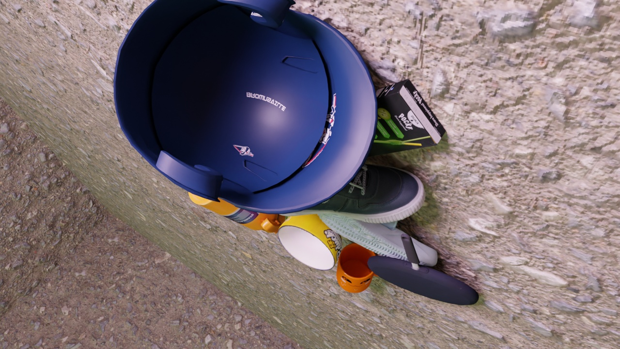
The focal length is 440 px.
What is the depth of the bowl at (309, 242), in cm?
79.5
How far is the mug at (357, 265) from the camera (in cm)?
93.0
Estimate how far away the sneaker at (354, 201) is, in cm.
61.4
